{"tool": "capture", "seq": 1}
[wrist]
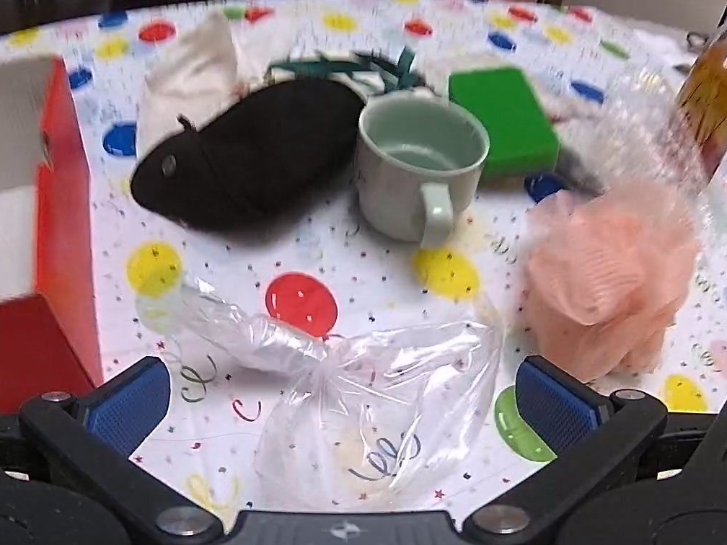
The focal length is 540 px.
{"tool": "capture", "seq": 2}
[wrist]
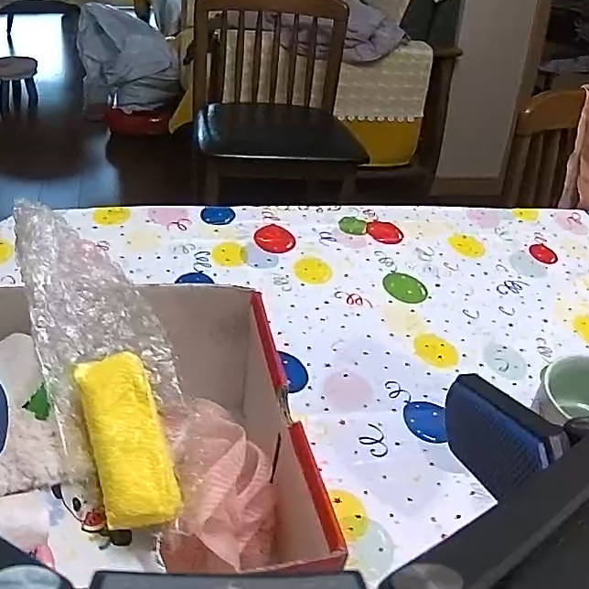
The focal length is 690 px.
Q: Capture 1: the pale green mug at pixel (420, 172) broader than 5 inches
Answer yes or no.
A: no
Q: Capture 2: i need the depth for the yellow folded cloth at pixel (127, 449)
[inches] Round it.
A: The yellow folded cloth at pixel (127, 449) appears at a camera distance of 13 inches.
